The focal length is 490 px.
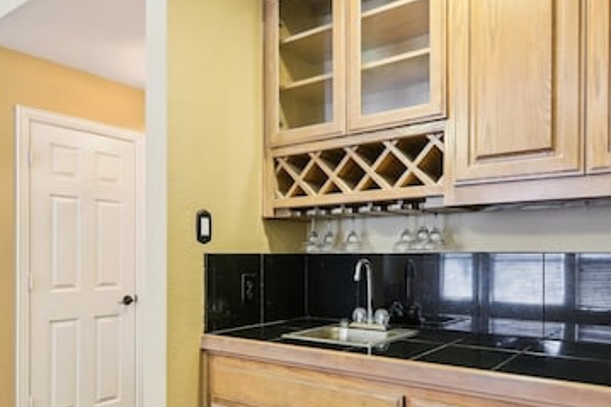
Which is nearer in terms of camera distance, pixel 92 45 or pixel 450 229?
pixel 450 229

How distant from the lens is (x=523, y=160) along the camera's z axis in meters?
1.53

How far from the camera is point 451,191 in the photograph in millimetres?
1665

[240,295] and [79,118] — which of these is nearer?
[240,295]

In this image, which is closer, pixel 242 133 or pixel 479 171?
pixel 479 171

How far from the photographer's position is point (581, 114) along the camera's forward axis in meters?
1.44

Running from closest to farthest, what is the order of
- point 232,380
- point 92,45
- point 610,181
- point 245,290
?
1. point 610,181
2. point 232,380
3. point 245,290
4. point 92,45

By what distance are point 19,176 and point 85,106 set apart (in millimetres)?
669

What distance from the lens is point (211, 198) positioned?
1.96m

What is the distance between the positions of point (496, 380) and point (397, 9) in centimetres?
135

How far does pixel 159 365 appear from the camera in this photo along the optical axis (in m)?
1.75

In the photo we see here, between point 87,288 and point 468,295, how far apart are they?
248cm

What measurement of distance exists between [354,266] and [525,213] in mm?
762

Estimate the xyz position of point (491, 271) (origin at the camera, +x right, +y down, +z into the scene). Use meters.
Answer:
(0.72, 0.27, 1.86)

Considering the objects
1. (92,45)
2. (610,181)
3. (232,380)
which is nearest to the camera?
(610,181)

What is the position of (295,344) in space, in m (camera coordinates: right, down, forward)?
(-0.03, 0.48, 1.62)

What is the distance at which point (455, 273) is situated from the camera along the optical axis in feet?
6.39

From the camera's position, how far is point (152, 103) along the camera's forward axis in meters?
1.89

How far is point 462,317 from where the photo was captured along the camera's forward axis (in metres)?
1.90

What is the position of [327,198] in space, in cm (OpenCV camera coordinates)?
(9, -1, 197)

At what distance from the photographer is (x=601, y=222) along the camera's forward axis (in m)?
1.67

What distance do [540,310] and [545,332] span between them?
81 mm

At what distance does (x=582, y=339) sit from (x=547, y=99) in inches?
32.7
